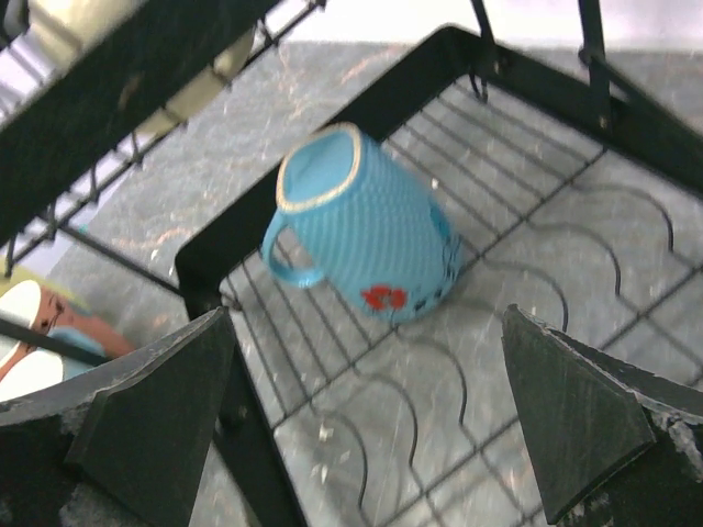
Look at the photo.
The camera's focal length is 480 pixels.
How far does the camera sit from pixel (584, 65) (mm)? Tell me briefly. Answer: The distance from the camera to pixel (584, 65) is 233 mm.
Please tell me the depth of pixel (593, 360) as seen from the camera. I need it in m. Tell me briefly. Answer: The camera sees pixel (593, 360) at a depth of 0.095 m.
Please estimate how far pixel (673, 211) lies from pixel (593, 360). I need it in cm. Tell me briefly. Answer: The segment joining pixel (673, 211) and pixel (593, 360) has a length of 22.4 cm.
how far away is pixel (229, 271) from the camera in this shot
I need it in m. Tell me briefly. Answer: The distance from the camera to pixel (229, 271) is 0.406 m.
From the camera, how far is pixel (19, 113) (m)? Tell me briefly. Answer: The depth of pixel (19, 113) is 0.097 m.
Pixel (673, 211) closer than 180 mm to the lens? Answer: no
